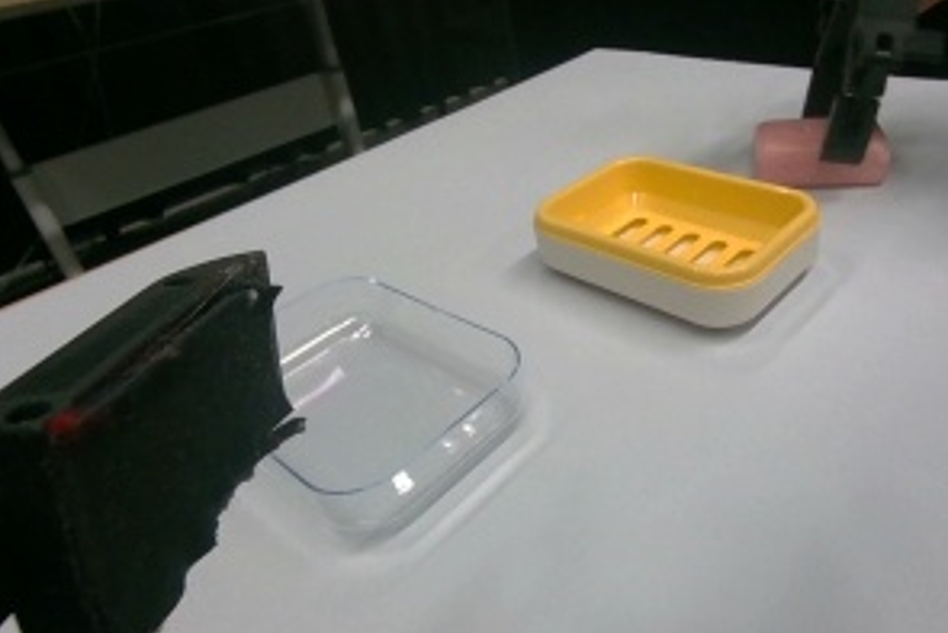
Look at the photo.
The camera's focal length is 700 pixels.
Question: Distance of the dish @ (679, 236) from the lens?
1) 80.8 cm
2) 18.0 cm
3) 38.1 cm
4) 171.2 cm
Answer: 3)

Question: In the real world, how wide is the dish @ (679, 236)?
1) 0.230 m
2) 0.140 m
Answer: 2)

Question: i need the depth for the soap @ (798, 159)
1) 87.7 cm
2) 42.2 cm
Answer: 2)

